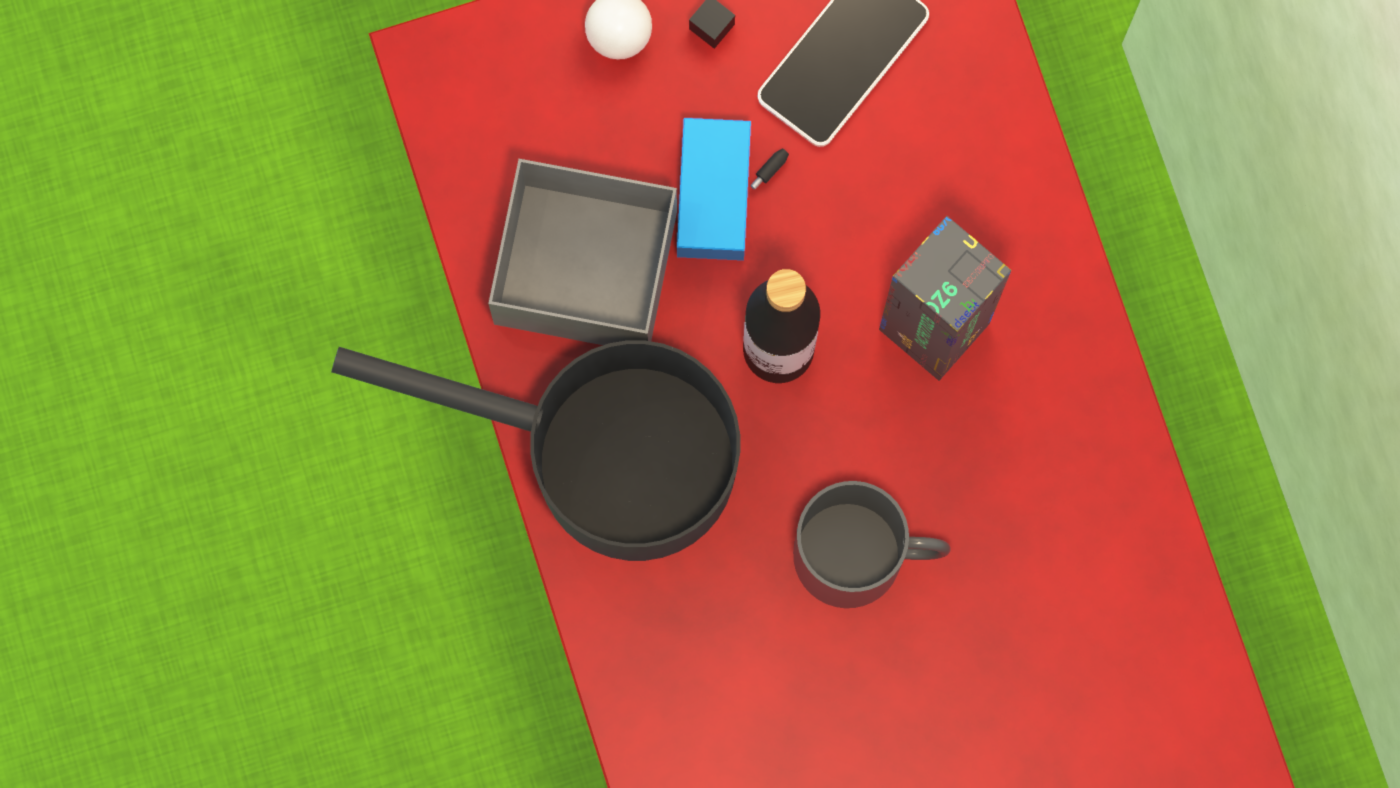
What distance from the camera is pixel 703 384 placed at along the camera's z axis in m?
2.865

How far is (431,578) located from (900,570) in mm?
1005

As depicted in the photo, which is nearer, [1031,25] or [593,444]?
[593,444]

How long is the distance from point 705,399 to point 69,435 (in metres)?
1.137

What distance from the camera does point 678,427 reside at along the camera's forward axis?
2.898 m

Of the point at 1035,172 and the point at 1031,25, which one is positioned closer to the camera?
the point at 1035,172

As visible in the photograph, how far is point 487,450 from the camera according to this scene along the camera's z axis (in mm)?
3801

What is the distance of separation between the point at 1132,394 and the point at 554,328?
0.486m

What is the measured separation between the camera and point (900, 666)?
2865mm

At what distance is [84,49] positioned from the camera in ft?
12.746

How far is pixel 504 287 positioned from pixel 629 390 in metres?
0.138

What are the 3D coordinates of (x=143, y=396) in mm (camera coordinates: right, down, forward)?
(-610, 3, 3811)

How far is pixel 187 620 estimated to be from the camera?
148.20 inches

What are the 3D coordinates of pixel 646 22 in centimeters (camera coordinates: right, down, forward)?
(-4.5, -31.2, 292.3)

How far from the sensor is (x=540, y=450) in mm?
2876

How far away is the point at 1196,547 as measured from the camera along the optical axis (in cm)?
288.5
